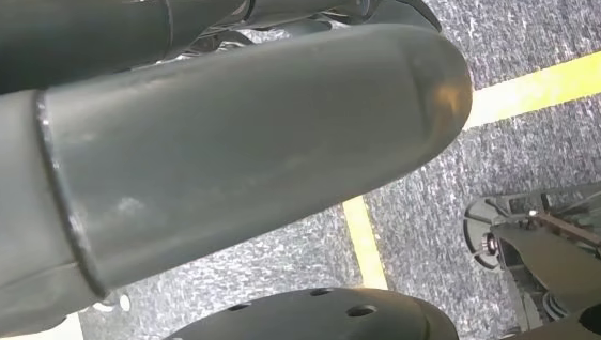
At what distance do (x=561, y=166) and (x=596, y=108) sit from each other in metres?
0.077

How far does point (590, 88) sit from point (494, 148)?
0.426ft

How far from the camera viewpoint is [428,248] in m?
0.686

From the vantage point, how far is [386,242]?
0.727m

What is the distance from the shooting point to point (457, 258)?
0.660m

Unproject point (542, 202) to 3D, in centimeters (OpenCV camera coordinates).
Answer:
(29.4, 3.9, 55.7)

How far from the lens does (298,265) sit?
852mm

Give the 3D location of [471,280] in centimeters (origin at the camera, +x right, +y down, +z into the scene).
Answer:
(24.1, 15.6, 65.2)

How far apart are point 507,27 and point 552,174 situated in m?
0.192

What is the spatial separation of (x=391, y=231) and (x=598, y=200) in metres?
0.287

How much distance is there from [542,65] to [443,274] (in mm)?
317

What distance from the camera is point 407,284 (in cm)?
71.7

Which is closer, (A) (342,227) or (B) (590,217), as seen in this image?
(B) (590,217)

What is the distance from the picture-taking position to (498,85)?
23.06 inches

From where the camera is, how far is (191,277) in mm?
1058

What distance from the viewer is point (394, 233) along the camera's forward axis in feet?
2.354

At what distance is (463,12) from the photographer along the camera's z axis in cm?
60.1

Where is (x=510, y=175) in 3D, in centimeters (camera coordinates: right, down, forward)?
(27.2, 0.7, 59.5)

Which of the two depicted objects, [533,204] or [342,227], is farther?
[342,227]

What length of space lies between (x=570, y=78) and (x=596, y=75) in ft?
0.085
